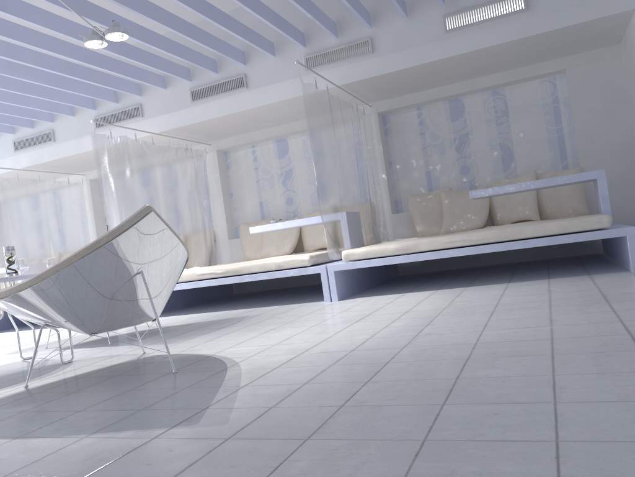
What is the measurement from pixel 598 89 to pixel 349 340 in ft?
14.2

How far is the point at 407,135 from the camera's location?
21.0 ft

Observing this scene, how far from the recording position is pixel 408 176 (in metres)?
6.42

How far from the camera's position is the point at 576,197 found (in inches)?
214

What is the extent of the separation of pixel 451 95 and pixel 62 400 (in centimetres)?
507

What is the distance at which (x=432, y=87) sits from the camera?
600cm

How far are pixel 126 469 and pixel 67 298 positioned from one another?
126 centimetres

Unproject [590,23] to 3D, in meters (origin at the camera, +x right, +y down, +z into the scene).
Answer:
(2.32, -1.82, 4.66)

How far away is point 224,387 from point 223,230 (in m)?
5.28

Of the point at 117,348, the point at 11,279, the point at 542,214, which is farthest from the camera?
the point at 542,214

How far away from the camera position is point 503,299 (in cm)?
326

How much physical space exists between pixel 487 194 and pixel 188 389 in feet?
11.2

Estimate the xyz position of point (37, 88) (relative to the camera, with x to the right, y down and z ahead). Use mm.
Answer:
(-2993, -1601, 5879)

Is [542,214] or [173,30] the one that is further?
[542,214]

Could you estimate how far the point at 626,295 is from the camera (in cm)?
277

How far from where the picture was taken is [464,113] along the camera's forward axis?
614 centimetres

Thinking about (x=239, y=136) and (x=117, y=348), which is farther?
(x=239, y=136)

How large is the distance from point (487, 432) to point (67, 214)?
755 cm

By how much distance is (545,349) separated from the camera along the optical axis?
6.27 ft

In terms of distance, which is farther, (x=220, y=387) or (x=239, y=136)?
(x=239, y=136)

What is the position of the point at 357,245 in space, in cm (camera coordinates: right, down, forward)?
(37, 6, 514)

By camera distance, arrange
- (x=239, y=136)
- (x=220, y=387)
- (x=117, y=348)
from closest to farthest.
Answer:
(x=220, y=387)
(x=117, y=348)
(x=239, y=136)

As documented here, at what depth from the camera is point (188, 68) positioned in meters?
6.06
